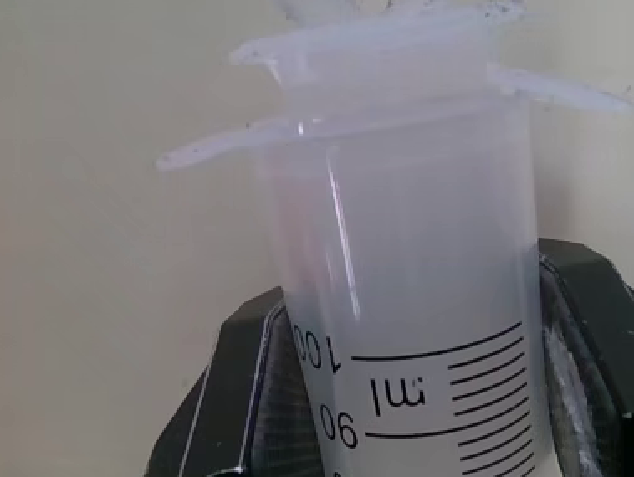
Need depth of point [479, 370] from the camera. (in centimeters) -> Estimated at 7.7 centimeters.
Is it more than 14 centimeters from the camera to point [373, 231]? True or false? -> False.
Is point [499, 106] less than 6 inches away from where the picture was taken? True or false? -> True.
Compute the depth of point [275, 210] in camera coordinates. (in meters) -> 0.080 meters or so.
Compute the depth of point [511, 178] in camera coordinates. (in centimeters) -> It's roughly 7.6 centimeters from the lens.
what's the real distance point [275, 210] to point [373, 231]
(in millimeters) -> Straight line: 13 millimeters.
